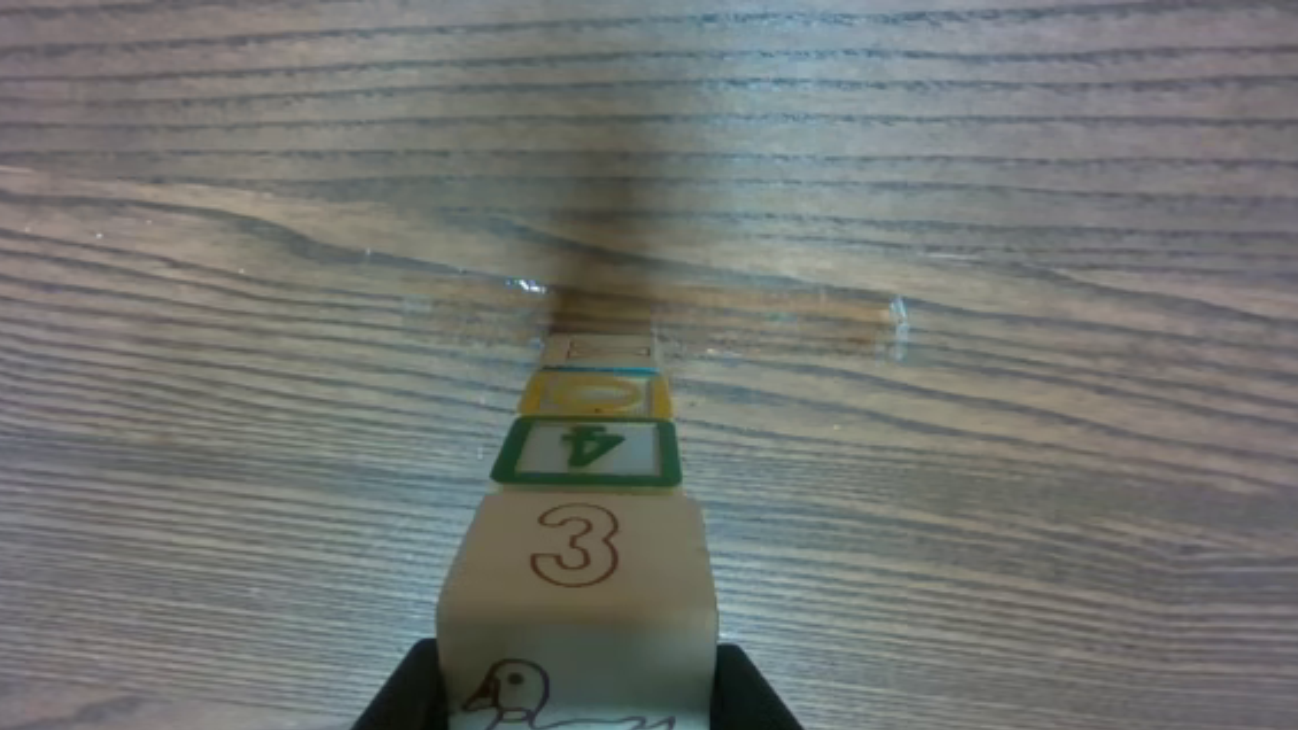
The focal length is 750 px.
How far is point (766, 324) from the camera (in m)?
0.19
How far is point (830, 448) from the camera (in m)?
0.20
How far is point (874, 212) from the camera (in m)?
0.18
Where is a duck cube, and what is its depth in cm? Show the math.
Pixel: (575, 623)
Endpoints: (439, 647), (712, 655)
Span in the image = √((712 − 439)² + (655 − 647)²) = 273 px
Physical span ≈ 2.9 cm
Distance = focal length × physical span ÷ span in the image = 750 × 2.9 ÷ 273 = 8.0 cm
